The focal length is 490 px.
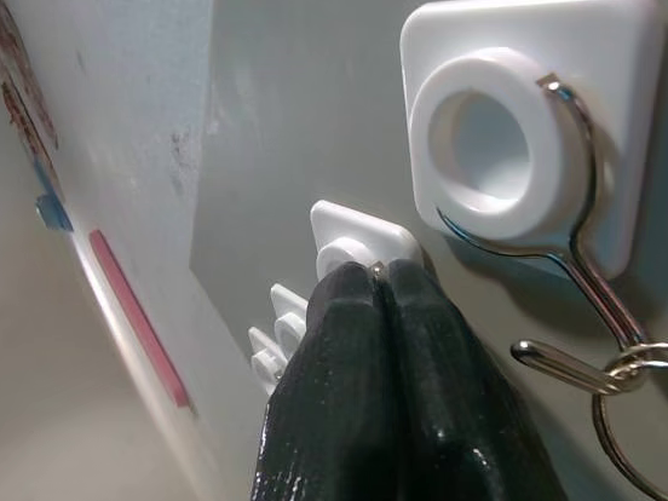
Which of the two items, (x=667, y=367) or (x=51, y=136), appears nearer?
(x=667, y=367)

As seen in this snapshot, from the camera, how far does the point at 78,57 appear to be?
0.350 meters

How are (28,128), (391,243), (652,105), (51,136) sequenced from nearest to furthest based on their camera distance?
(652,105)
(391,243)
(51,136)
(28,128)

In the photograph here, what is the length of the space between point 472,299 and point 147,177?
269 millimetres

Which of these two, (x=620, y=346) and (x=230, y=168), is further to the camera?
(x=230, y=168)

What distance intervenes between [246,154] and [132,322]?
1.882 ft

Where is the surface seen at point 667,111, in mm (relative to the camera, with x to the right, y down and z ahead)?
(43, -18, 61)

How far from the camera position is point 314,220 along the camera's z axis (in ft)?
0.457

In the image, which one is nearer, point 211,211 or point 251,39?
point 251,39

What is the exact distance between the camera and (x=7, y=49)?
66.6 cm

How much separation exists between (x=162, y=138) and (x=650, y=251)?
0.784ft

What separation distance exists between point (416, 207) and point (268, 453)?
0.190 feet

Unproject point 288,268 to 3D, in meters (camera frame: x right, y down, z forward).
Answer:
(-0.016, 0.006, 0.178)

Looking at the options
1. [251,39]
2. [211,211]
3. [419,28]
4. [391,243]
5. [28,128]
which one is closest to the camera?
[419,28]

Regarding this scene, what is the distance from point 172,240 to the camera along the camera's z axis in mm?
323

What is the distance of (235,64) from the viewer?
0.155 meters

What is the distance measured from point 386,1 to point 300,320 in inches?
4.41

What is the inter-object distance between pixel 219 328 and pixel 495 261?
24.4 centimetres

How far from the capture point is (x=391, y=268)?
103 mm

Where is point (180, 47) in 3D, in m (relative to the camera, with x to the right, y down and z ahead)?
(-0.059, -0.078, 0.189)

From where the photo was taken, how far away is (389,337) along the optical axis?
0.246ft

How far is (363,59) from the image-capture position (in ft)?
0.334

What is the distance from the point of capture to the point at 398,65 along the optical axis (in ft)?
0.312
